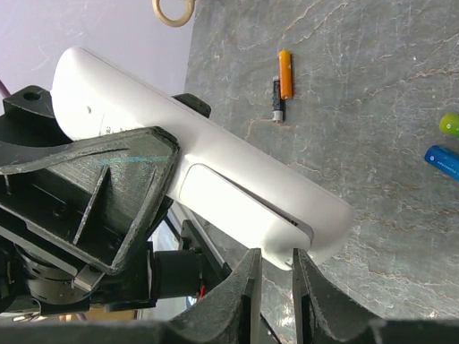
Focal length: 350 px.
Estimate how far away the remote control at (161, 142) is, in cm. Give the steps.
Actual span ≈ 13.6 cm
Endpoints: (53, 76), (333, 248)
Apparent span = √((333 - 53)² + (248 - 76)²) = 329 px
Depth = focal length × actual span / apparent span = 350 × 13.6 / 329 = 14.5 cm
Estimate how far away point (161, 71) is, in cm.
60.8
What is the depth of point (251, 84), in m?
0.38
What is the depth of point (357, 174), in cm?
24.3
